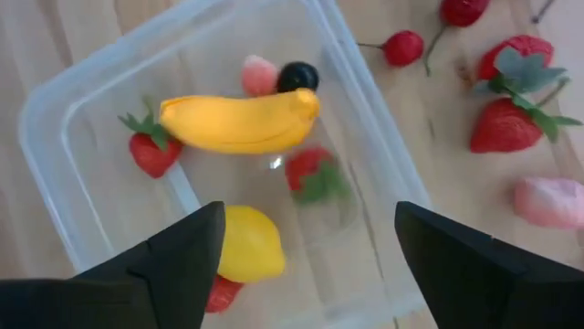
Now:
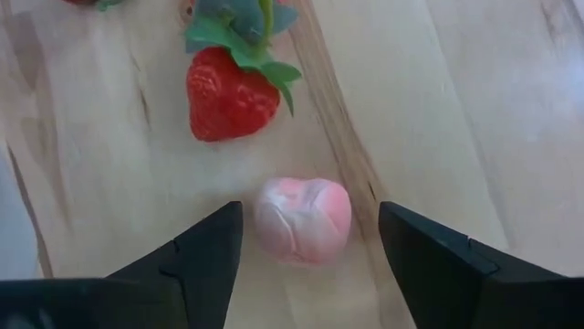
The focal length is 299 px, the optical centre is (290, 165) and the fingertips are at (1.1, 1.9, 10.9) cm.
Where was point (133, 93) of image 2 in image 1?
[424, 121]
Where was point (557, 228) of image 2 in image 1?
out of view
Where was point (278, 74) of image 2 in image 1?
[552, 119]
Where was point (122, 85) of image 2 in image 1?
[417, 116]
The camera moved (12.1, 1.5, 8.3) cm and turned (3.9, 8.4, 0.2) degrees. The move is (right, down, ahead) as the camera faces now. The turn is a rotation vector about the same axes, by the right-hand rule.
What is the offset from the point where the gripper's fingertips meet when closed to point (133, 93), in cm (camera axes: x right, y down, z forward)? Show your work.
In image 1: (424, 121)
Lens distortion: small
Without the rotation = (424, 121) rotated by (-3.9, -8.4, -0.2) degrees = (373, 143)
Parallax in x = 373 - 133 = 240 px
Pixels from centre = 373 - 290 = 83 px
Depth = (focal length * move right - pixels from centre * move ahead) / parallax = (299 * 12.1 - 83 * 8.3) / 240 = (3617.9 - 688.9) / 240 = 2929 / 240 = 12.2 cm
Right of the camera = (x - centre x) * depth / focal length = (133 - 290) * 12.2 / 299 = -6.4 cm
Down from the camera = (y - centre y) * depth / focal length = (93 - 165) * 12.2 / 299 = -2.9 cm
Offset = (right, down, depth) - fingertips = (-6.4, -2.9, 12.2) - (1.1, 1.9, 10.9) = (-7.5, -4.8, 1.3) cm
If I closed now, would that point be between the fingertips? no
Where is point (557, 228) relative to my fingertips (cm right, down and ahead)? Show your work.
In image 1: out of view, so can't triangulate
Estimated depth ~ 11.8 cm
Right of the camera ~ 10.7 cm
Down from the camera ~ 2.5 cm
Offset = (right, down, depth) - fingertips = (10.7, 2.5, 11.8) - (1.1, 1.9, 10.9) = (9.6, 0.6, 0.9) cm
If I closed now, would that point be between the fingertips? no
